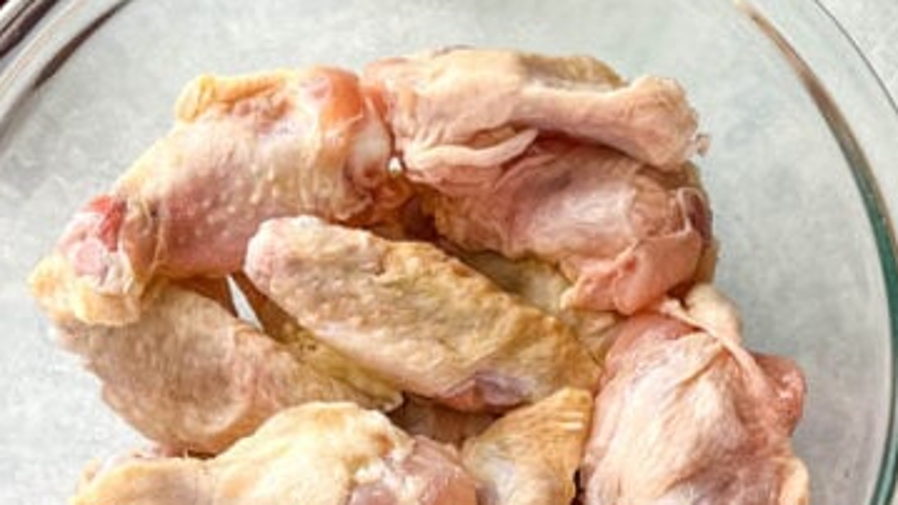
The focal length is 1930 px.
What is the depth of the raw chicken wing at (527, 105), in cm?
40.6
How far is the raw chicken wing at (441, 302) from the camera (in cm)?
40.9
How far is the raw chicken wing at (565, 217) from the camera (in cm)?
41.5
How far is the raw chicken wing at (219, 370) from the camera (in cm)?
41.9
